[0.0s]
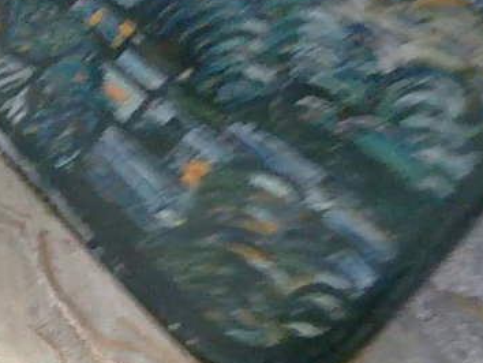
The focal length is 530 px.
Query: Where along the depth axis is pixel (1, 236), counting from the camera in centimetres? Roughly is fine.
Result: 17 cm
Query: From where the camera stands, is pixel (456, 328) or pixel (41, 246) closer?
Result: Pixel (456, 328)
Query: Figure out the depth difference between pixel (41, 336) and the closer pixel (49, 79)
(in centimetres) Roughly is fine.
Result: 8 cm
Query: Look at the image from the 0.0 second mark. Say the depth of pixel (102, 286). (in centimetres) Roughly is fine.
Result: 15 cm
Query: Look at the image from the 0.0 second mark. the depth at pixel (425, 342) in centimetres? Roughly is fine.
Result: 13 cm
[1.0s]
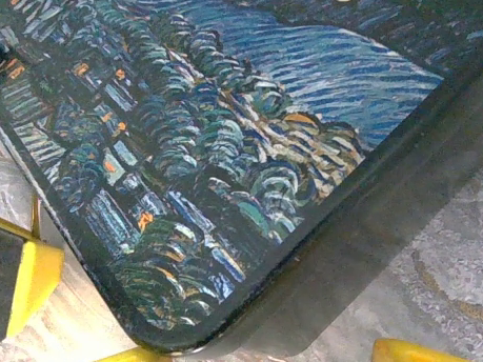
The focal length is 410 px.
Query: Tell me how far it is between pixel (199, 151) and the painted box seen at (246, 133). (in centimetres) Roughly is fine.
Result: 1 cm
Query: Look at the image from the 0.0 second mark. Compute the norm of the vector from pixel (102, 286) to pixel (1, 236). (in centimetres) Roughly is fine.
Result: 4 cm
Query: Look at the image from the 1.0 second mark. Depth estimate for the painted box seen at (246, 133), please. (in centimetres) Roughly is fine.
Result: 8 cm
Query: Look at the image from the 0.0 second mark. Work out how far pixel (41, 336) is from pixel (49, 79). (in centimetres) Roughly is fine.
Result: 10 cm
